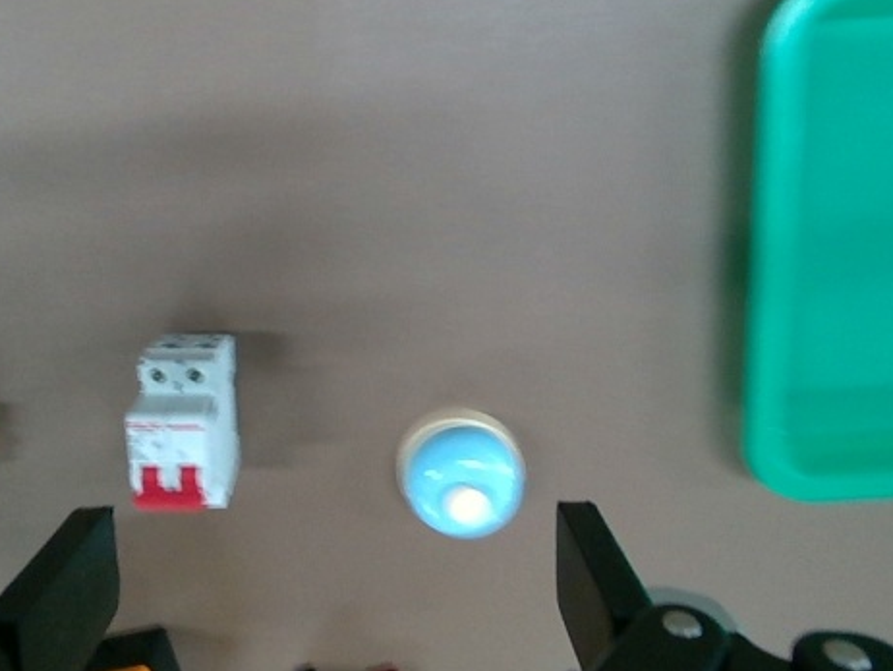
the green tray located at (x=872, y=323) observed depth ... 0.390 m
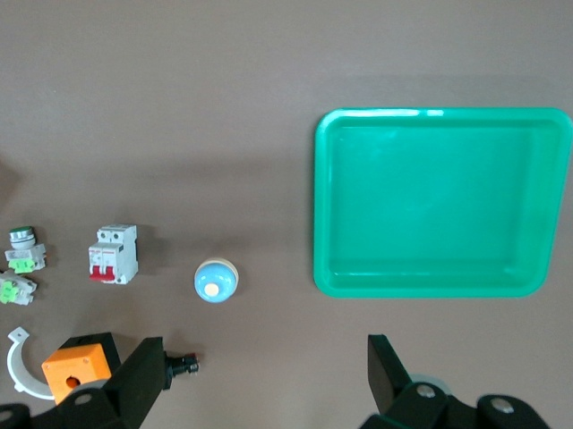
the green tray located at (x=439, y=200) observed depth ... 0.495 m
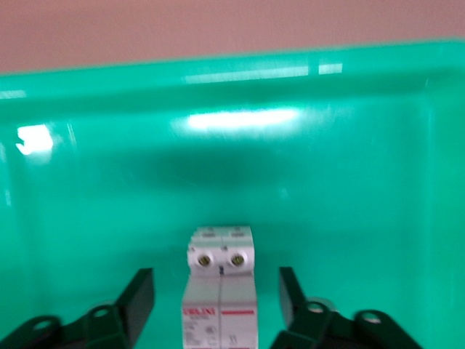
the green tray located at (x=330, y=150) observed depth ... 0.185 m
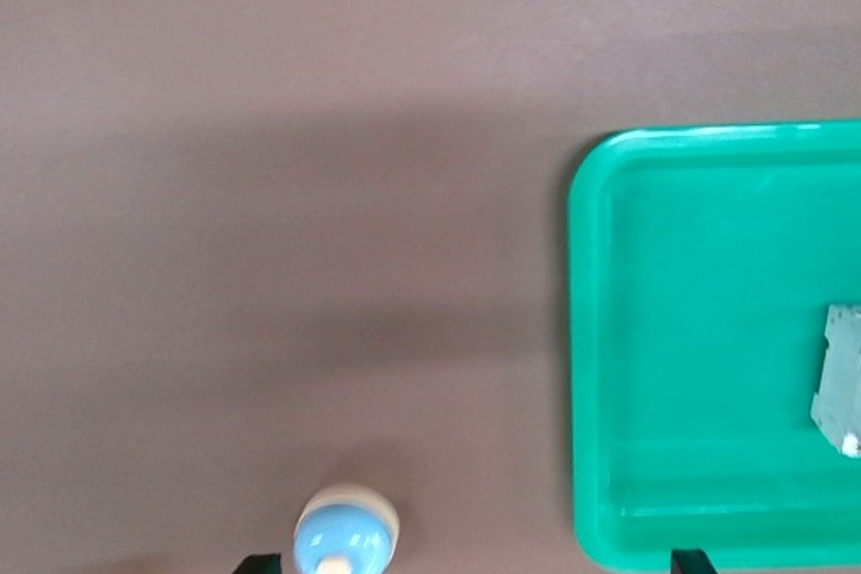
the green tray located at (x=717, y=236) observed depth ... 0.362 m
